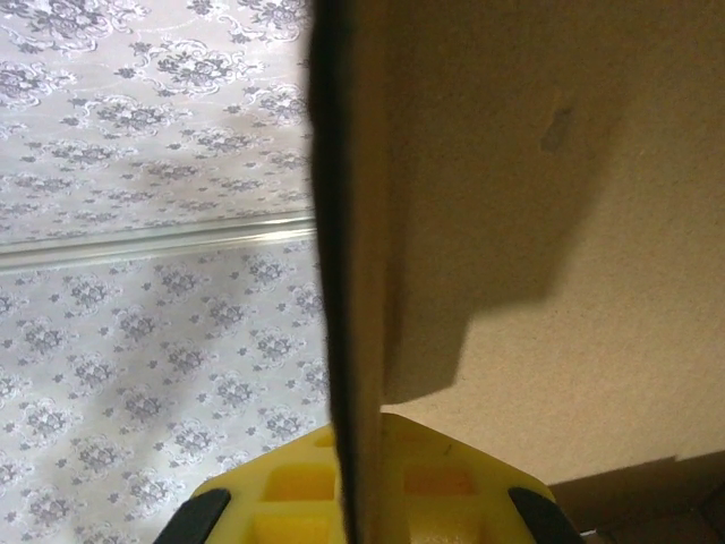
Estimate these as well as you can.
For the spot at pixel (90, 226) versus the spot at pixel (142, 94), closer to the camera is the spot at pixel (142, 94).
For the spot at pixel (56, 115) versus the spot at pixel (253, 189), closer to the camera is the spot at pixel (56, 115).
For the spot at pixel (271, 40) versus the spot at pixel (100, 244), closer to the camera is the spot at pixel (271, 40).
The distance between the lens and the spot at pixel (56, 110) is 340 mm.
